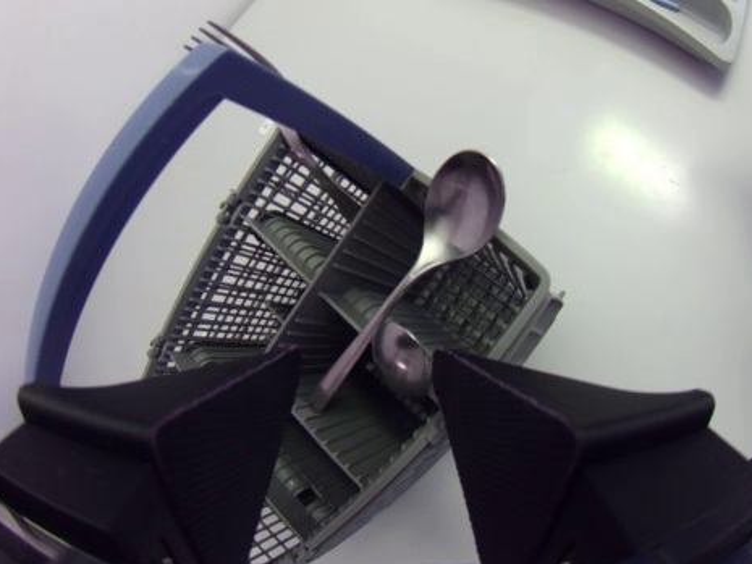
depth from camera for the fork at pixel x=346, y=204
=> Roughly 19.5 cm.
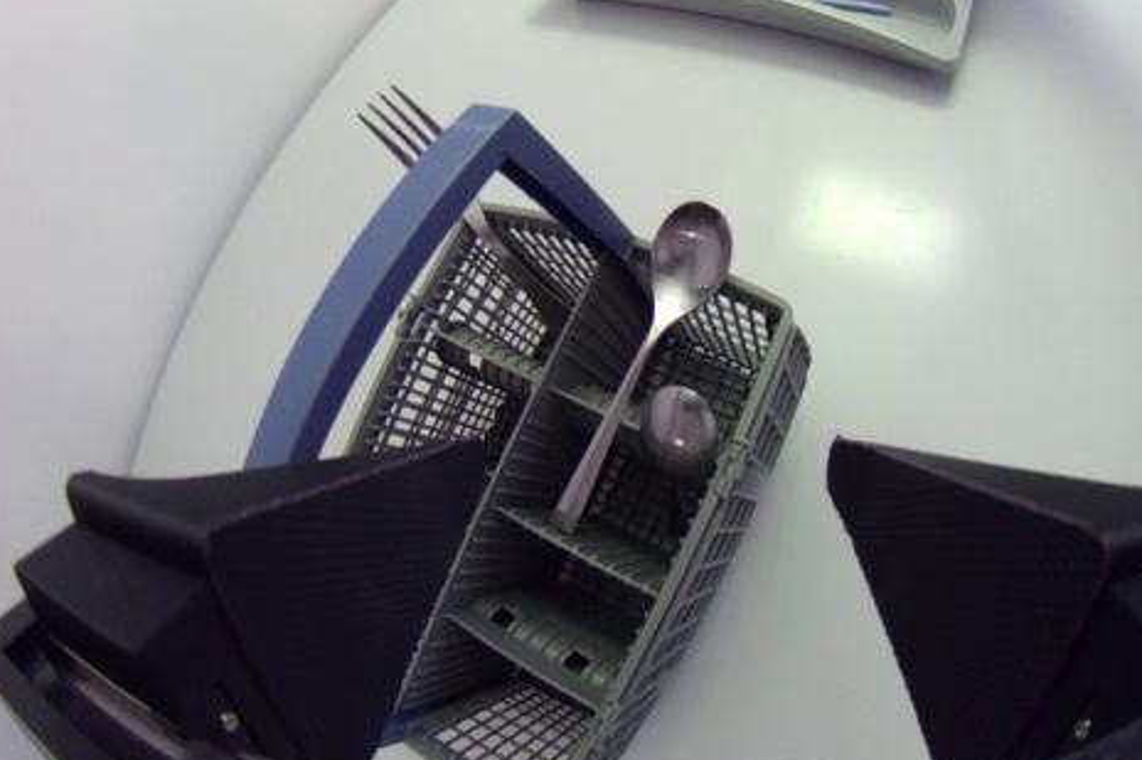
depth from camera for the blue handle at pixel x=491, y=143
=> Roughly 12.6 cm.
